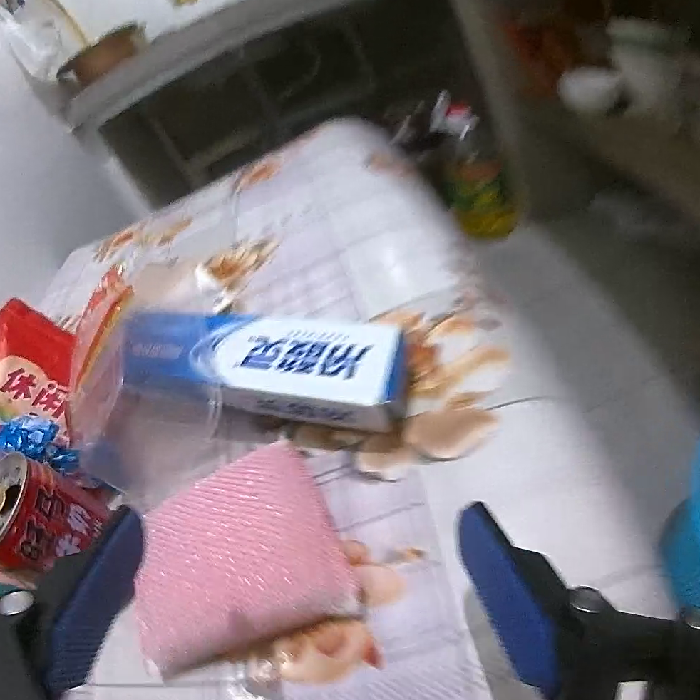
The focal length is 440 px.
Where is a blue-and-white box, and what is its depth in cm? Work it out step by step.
Location: (285, 370)
Edge pixels: (262, 416), (271, 316)
Apparent size = √((271 − 262)² + (416 − 316)²) = 100 px
Real size ≈ 5.3 cm
Depth = focal length × real size ÷ apparent size = 440 × 5.3 ÷ 100 = 23.3 cm
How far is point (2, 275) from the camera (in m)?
0.612
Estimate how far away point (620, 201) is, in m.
0.822
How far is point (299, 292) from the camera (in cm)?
33.0
